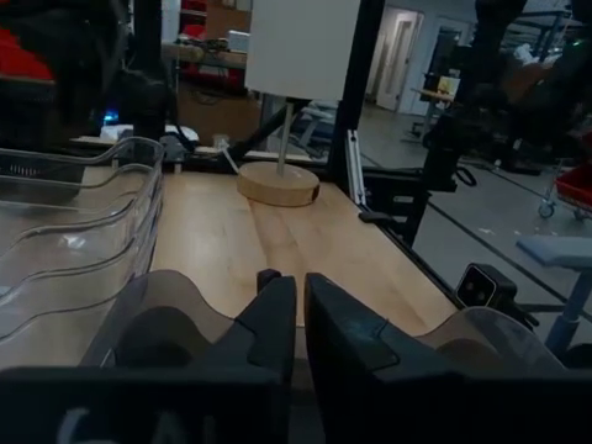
Prompt: Is the point at x=326, y=88 further away from the camera than the point at x=8, y=77? True or false?
Response: False

Prompt: What's the z-distance of the point at x=190, y=96 from the camera? No need to be exact.
Response: Around 2.6 m

Prompt: Need depth of the point at x=236, y=202 from the camera. No need to be exact.
Response: Around 0.6 m

